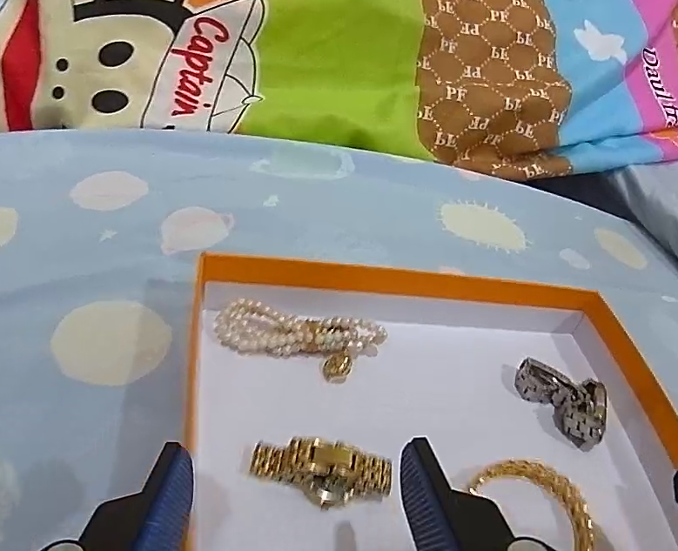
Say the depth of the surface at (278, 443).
Approximately 18.4 cm.
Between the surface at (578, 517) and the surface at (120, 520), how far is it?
Roughly 17.4 cm.
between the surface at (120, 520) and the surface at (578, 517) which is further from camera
The surface at (578, 517) is deeper.
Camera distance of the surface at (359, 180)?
The surface at (359, 180) sits about 35.2 cm away.
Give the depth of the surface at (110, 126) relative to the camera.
33.8 cm, roughly.
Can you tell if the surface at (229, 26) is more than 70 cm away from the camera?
nope
